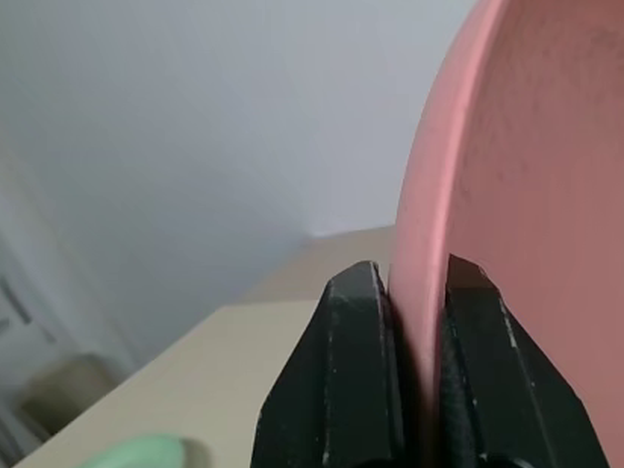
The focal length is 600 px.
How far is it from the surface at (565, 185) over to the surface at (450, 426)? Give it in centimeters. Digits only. 10
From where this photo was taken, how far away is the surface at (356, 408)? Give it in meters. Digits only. 0.06
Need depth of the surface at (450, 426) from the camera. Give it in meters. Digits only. 0.06
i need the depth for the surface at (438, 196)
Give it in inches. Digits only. 3
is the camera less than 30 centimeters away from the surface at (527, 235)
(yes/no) yes
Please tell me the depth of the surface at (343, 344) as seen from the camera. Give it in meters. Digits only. 0.07
